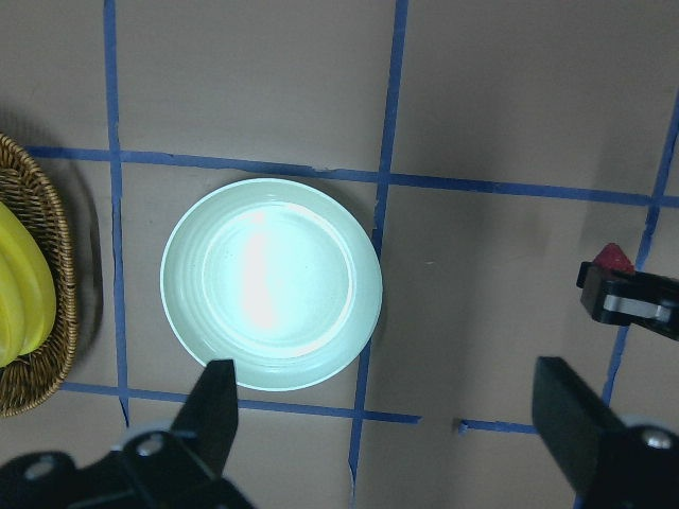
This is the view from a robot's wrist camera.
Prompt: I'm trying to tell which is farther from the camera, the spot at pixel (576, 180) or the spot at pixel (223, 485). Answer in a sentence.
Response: Out of the spot at pixel (576, 180) and the spot at pixel (223, 485), the one further from the camera is the spot at pixel (576, 180).

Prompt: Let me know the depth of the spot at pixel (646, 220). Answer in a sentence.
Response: From the lens, the spot at pixel (646, 220) is about 44 cm away.

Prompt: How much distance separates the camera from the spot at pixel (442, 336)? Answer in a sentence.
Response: The spot at pixel (442, 336) appears at a camera distance of 47 cm.

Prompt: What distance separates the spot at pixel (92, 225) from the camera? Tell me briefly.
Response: The depth of the spot at pixel (92, 225) is 46 cm.

